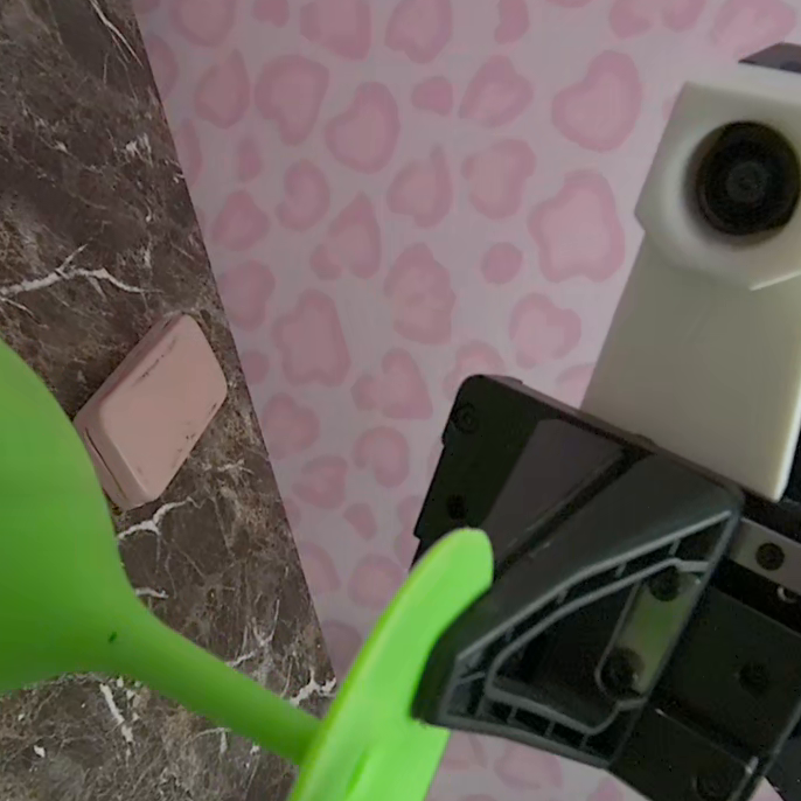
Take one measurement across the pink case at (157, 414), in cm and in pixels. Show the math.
Actual size ~ 7.3 cm
Edge pixels: (113, 375), (193, 445)
Size in pixels = sqrt((193 - 113)**2 + (445 - 375)**2) = 106 px
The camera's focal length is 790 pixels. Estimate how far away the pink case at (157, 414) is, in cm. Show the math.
Depth = focal length * actual size / size in pixels = 790 * 7.3 / 106 = 54.4 cm
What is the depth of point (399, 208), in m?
0.72
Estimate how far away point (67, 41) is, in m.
0.59
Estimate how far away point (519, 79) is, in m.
0.67
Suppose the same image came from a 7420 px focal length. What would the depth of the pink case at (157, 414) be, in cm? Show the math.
Depth = focal length * actual size / size in pixels = 7420 * 7.3 / 106 = 511.0 cm
